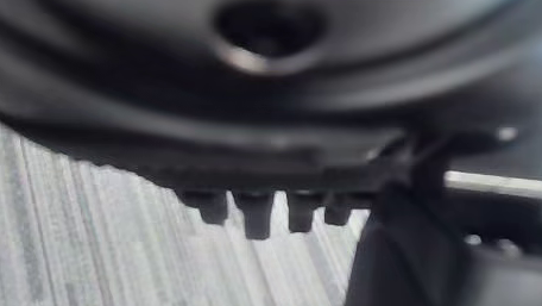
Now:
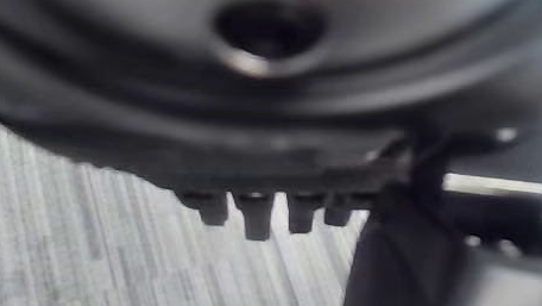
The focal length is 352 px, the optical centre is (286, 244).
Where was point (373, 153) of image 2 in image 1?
on the gripper
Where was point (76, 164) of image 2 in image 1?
[18, 184]
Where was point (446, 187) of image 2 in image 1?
moved
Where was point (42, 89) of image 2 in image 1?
on the gripper
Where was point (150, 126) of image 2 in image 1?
on the gripper
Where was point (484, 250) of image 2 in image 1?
on the gripper
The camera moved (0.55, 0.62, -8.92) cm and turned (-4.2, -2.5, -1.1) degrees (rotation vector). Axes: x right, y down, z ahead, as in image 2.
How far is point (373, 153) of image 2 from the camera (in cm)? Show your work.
Same point in image 1: it moves with the camera, so can't triangulate
Estimated depth ≈ 5.2 cm
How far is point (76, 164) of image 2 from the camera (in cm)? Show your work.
Same point in image 1: (18, 184)
Lens distortion: small
With the camera's turn undone = (18, 184) rotated by (4.2, 2.5, 1.1) degrees = (39, 154)
Disparity in x = 39 - 76 = -37 px
Pixels from centre = 39 - 286 = -247 px
Depth = (focal length · move right - pixels from centre · move ahead) / disparity = (352 · 0.55 - (-247) · (-8.92)) / (-37) = (193.6 - 2203.24) / (-37) = -2009.64 / (-37) = 54.3 cm
